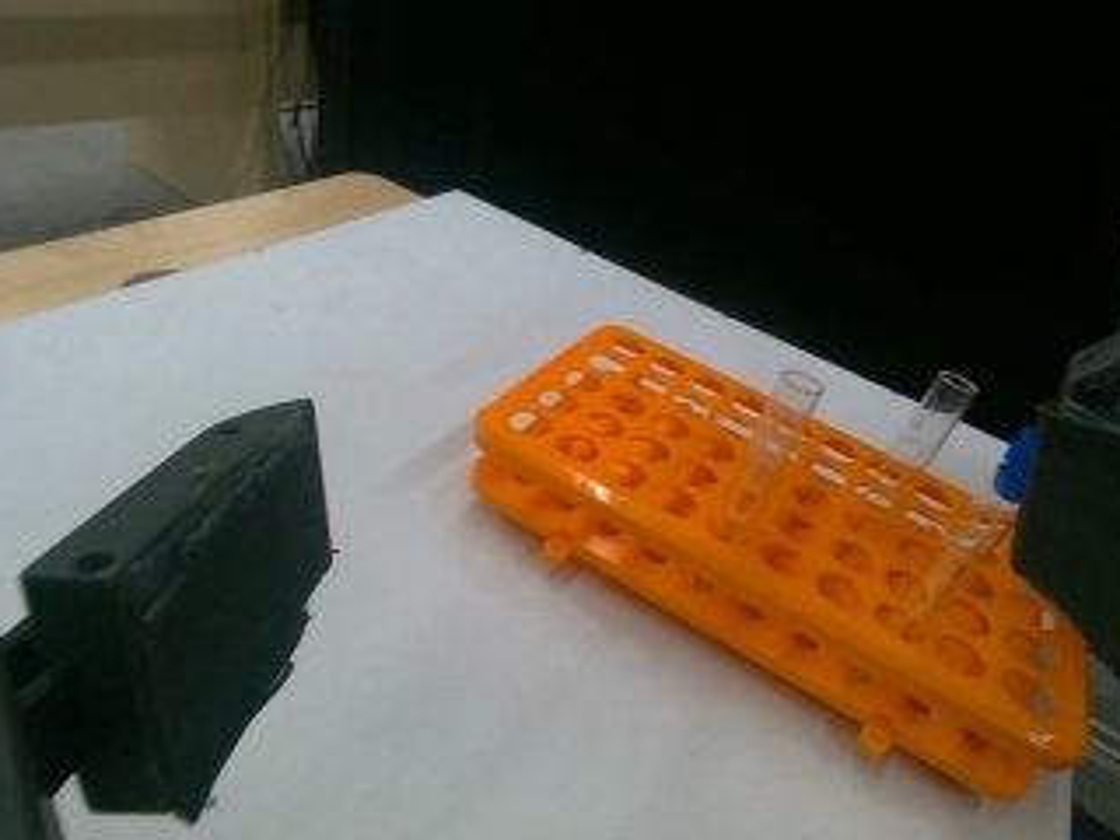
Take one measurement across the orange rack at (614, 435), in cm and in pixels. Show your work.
Actual size ≈ 24.2 cm
Opposite edges: (519, 382), (1087, 727)
Size in pixels = √((1087 - 519)² + (727 - 382)²) = 665 px
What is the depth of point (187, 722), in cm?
7.0
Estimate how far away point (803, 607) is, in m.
0.265
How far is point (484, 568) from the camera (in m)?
0.309
